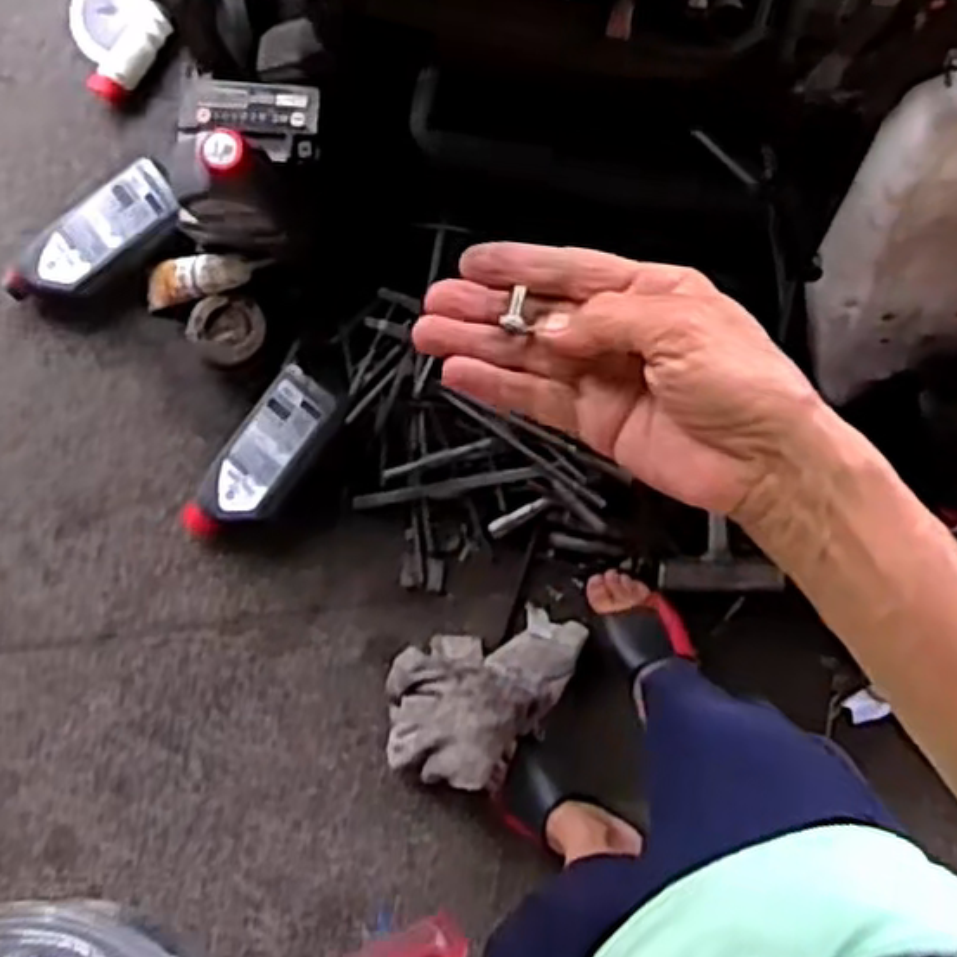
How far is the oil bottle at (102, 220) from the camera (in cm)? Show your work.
Edge pixels: (12, 297), (168, 179)
True size ≈ 23.5 cm
Size in pixels = √((168 - 12)² + (297 - 179)²) = 196 px
Focal length ≈ 1130 px
Depth = focal length · true size / size in pixels = 1130 · 23.5 / 196 = 135.5 cm
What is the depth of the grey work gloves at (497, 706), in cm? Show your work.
Edge pixels: (387, 675), (573, 675)
True size ≈ 21.0 cm
Size in pixels = 573 - 387 = 186 px
Depth = focal length · true size / size in pixels = 1130 · 21.0 / 186 = 127.6 cm
